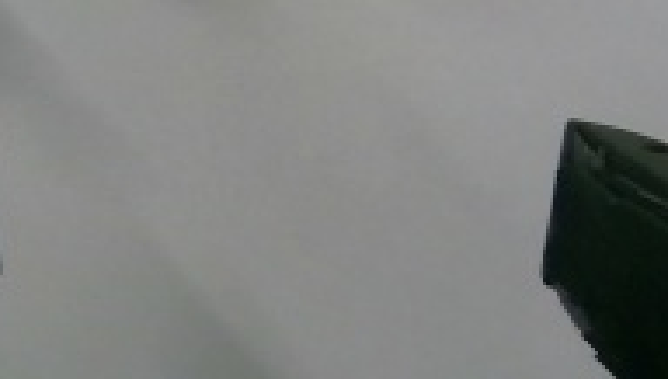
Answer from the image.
The range from the camera to the spot at (398,151) is 19.5cm.
The z-distance from the camera to the spot at (193,210) is 17.1cm.
The estimated depth of the spot at (60,377) from the camera is 14.6cm.
From the viewpoint of this photo, the spot at (95,50) is 18.1cm away.
In the depth comparison of the spot at (530,238) and the spot at (634,238), the closer one is the spot at (634,238).
